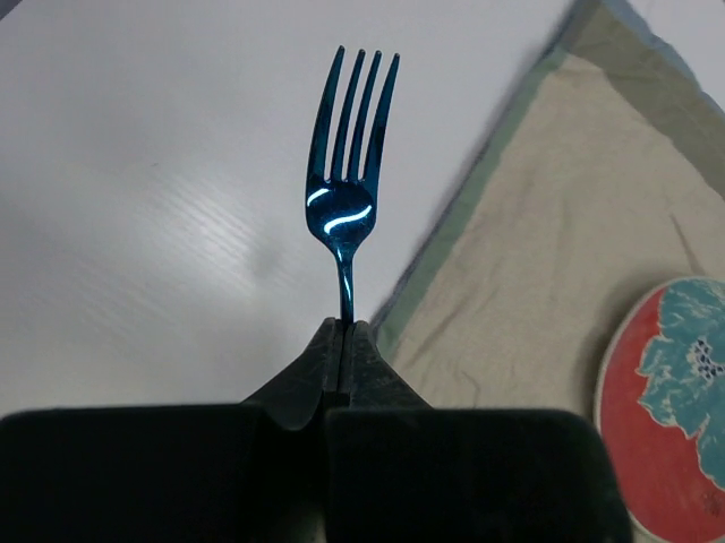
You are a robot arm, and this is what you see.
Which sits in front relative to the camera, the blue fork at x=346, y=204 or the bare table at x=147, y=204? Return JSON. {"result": "blue fork"}
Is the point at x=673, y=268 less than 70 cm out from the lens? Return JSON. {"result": true}
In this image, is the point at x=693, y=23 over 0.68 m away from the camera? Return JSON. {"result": false}
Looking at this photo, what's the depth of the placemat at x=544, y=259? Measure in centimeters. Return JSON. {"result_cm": 32.9}
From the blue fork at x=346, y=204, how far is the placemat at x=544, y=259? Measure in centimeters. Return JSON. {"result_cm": 23.7}
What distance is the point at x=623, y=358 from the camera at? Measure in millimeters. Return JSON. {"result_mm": 340}
